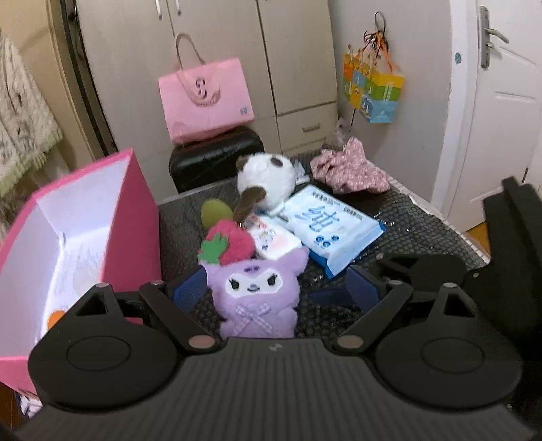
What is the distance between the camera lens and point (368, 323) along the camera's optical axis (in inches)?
2.69

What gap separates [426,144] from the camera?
728 mm

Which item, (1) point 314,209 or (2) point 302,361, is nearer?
(2) point 302,361

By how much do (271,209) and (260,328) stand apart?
0.498 feet

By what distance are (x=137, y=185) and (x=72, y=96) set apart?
955 millimetres

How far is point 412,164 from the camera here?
2.762 feet

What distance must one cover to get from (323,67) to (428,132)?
59.7 cm

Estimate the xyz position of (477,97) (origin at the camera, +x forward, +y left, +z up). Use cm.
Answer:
(56.7, -66.7, 37.0)

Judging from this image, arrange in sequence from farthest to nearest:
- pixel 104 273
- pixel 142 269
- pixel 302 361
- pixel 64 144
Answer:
pixel 64 144
pixel 142 269
pixel 104 273
pixel 302 361

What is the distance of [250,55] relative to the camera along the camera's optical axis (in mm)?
884

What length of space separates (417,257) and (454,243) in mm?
132

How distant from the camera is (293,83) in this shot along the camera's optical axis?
1.029 m

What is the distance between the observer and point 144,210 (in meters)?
0.283

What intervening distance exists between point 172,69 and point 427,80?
89.0 centimetres

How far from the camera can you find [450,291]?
7.7 centimetres

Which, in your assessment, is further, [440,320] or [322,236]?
[322,236]

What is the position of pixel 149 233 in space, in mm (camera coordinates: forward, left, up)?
(276, 149, -28)

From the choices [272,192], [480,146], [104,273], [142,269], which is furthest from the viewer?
[480,146]

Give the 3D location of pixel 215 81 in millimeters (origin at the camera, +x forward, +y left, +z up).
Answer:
(807, 209, 456)

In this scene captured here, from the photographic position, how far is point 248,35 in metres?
0.831

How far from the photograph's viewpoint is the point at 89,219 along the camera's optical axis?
0.322 m

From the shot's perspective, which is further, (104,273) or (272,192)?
(272,192)

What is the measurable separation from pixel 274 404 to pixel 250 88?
1078 mm
